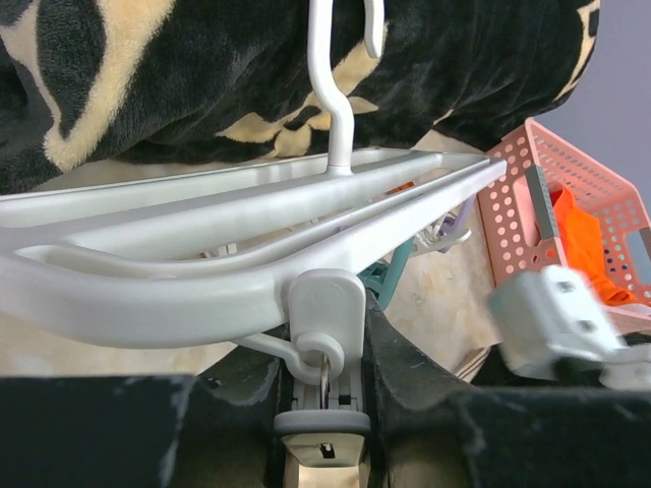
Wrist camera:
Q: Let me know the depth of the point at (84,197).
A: Roughly 16 centimeters.
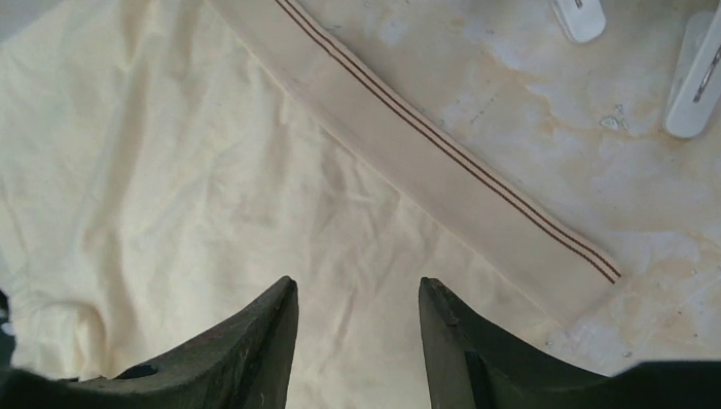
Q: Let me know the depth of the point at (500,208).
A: Roughly 20 centimeters.
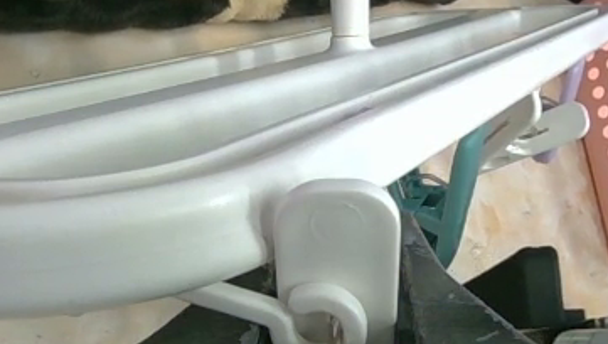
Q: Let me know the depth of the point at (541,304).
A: Roughly 21 centimeters.
